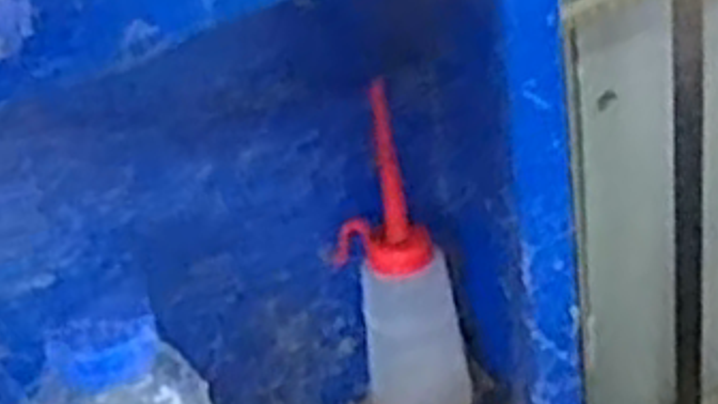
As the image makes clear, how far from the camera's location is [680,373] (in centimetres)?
93.6

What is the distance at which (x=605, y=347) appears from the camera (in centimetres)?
93.7

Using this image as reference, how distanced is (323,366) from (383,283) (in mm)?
63

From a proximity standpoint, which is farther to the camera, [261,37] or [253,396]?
[253,396]

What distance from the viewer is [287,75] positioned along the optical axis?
621mm

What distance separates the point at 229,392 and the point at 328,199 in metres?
0.108

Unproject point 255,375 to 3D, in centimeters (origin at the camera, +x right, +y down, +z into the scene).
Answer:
(-5.1, 8.6, 69.2)

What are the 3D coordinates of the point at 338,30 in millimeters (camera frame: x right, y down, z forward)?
(-9, -76, 619)

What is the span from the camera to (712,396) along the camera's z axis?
39.64 inches

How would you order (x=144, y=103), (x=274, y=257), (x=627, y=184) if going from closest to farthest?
(x=144, y=103)
(x=274, y=257)
(x=627, y=184)

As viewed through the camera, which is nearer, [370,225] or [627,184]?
[370,225]

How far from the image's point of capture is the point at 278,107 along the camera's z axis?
2.062ft

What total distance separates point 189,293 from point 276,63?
117 millimetres

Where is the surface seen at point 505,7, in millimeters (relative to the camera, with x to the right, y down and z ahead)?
(58, -77, 548)

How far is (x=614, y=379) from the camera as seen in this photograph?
953 mm

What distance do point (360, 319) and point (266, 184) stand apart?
0.108 metres

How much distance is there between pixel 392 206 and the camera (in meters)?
0.673

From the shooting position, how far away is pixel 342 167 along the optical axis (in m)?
0.663

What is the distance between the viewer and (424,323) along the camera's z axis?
0.698 m

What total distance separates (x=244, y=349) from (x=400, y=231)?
95 millimetres

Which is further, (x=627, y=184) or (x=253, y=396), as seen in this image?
(x=627, y=184)

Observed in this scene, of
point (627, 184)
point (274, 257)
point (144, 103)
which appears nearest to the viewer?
point (144, 103)

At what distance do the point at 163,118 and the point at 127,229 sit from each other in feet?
0.180
